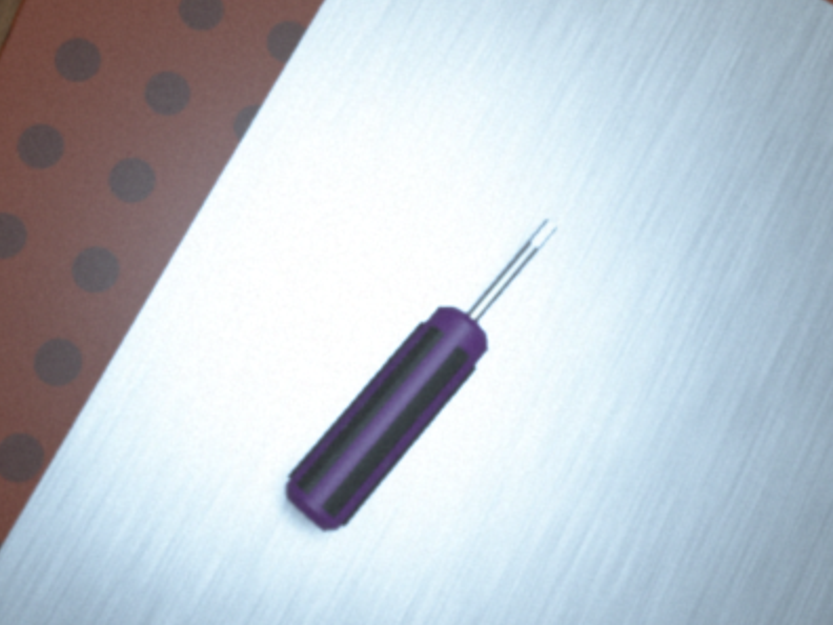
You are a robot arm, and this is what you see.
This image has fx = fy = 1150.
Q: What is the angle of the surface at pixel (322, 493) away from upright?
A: 82 degrees.
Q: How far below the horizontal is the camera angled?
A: 80 degrees.
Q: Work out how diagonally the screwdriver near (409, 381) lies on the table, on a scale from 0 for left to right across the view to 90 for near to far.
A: 49 degrees.
